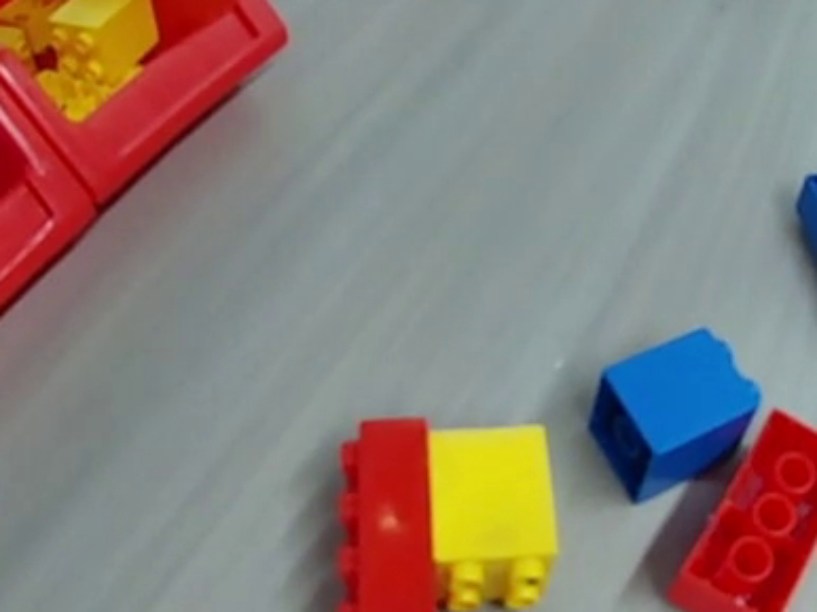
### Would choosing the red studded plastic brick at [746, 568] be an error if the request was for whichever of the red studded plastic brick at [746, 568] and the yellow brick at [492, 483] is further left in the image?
Yes

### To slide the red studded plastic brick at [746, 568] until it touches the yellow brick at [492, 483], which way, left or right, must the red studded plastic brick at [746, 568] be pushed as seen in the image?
Left

